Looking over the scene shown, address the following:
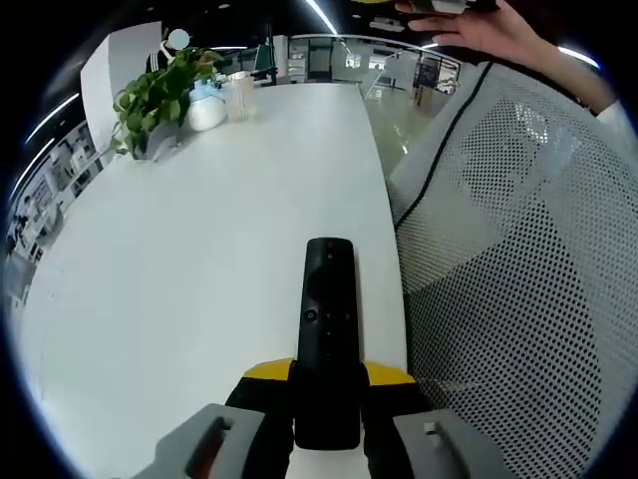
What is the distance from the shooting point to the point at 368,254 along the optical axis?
17.0 cm

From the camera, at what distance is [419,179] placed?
19.9 cm

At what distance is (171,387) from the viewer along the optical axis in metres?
0.097

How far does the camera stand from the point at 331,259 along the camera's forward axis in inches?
5.45

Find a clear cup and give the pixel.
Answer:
(239, 98)

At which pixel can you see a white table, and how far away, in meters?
(199, 249), 0.167 meters

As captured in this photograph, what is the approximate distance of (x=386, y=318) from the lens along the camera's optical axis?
13.7 centimetres

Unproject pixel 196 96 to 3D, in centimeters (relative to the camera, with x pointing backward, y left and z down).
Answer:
(-36.1, 34.9, -41.1)

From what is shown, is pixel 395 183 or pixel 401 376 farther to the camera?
pixel 395 183

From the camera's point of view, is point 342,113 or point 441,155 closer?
point 441,155

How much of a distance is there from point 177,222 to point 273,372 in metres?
0.193

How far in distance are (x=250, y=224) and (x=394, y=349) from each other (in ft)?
0.522

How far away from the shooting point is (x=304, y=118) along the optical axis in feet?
1.329

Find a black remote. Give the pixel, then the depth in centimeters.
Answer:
(328, 299), 12.0 centimeters

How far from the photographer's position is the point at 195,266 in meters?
0.157

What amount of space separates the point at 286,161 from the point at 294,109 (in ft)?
1.127

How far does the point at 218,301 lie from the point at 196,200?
0.450ft

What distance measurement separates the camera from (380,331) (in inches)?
5.21

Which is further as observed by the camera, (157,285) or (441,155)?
(441,155)

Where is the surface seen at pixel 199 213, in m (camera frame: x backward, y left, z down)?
(-0.194, 0.138, -0.041)
